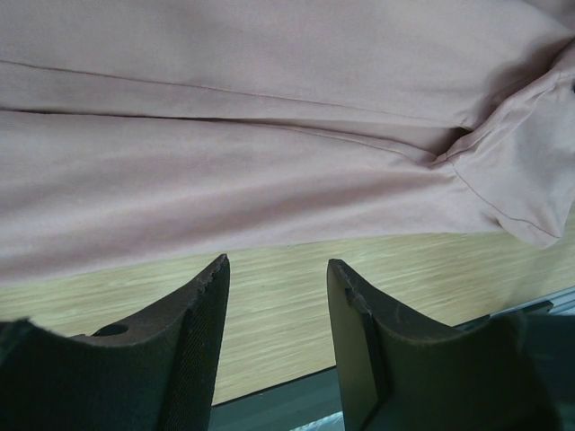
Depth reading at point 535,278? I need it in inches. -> Approx. 20.6 inches
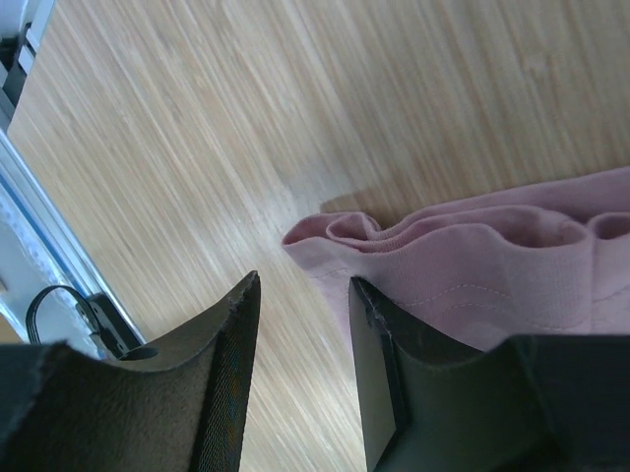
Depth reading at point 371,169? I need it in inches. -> Approx. 4.9 inches
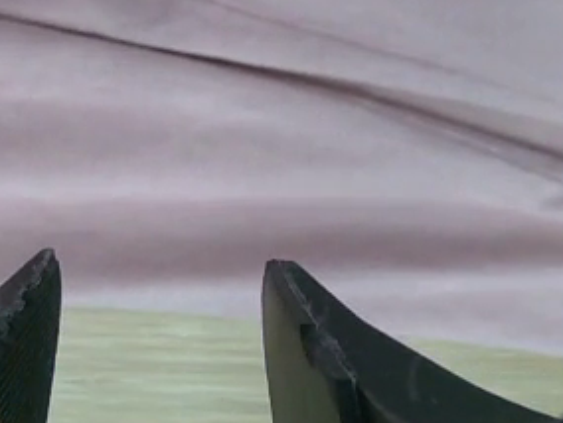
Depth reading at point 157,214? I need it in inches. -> Approx. 9.9 inches
